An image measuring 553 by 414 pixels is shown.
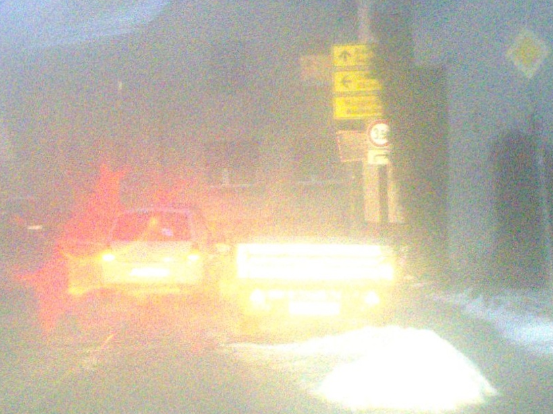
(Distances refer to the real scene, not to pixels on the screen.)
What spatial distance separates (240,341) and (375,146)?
2391 cm

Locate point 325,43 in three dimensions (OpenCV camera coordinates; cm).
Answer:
(100, -336, 4791)

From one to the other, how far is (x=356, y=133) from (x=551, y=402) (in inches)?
1510

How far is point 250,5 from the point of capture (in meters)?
47.9

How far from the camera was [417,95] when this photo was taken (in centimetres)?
4798

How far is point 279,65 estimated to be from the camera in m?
48.0

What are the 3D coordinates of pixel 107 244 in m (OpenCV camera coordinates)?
(-2.46, 0.54, 33.65)

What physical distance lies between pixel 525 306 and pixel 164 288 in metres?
8.15

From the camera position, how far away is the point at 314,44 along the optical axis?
48.1 meters

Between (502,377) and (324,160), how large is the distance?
102 feet

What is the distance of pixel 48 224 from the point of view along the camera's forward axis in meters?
74.8

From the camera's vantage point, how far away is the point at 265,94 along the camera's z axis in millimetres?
48060

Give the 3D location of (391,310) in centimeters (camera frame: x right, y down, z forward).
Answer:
(124, 110, 2480)

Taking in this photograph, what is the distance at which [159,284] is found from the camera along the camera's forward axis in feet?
110

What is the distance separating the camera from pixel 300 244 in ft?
81.1

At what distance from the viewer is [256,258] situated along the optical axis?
24657 mm
